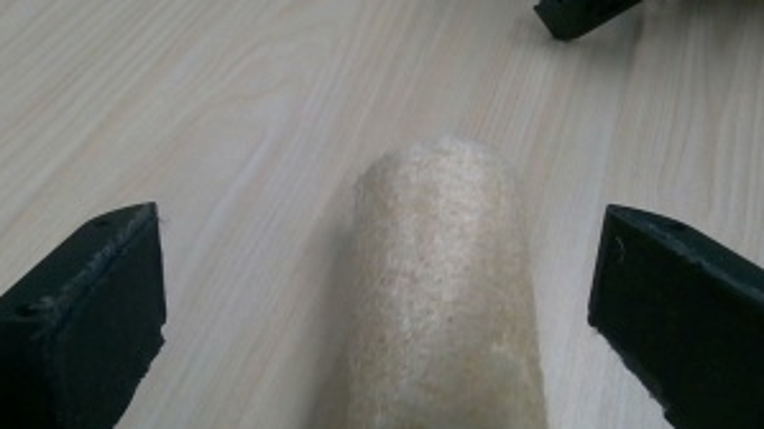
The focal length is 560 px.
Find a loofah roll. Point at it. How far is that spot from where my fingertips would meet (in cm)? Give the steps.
Where the fingertips would meet: at (377, 236), depth ≈ 11.4 cm
Loofah roll: at (448, 417), depth ≈ 11.5 cm
Forward = object depth − fingertip depth = 11.5 − 11.4 = 0.1 cm
Right of the fingertips ≈ 1.5 cm
Down from the fingertips ≈ 3.8 cm
Distance = √(forward² + right² + down²) = √(0.1² + 1.5² + 3.8²) = 4.1 cm
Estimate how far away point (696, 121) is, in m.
0.227
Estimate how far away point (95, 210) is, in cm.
19.3
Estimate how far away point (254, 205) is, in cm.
19.6
